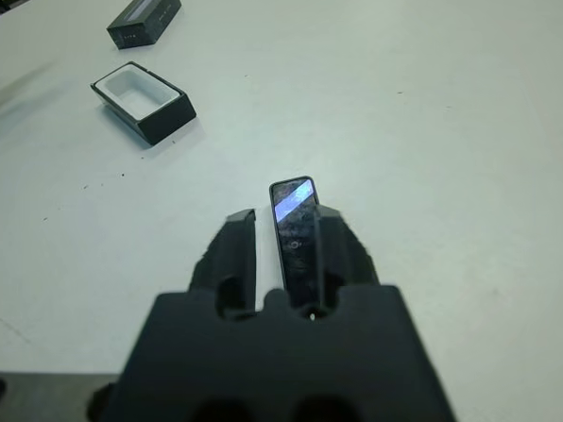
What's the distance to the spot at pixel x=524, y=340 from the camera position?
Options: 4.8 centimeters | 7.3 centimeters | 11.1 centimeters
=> 11.1 centimeters
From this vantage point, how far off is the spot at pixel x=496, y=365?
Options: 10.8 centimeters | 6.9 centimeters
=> 10.8 centimeters
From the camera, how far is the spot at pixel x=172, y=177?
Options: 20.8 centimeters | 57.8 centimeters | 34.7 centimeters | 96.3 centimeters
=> 20.8 centimeters
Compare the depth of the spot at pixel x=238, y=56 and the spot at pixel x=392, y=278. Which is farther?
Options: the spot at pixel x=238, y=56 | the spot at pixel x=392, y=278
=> the spot at pixel x=238, y=56
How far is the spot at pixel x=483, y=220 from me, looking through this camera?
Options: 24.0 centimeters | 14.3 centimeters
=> 14.3 centimeters
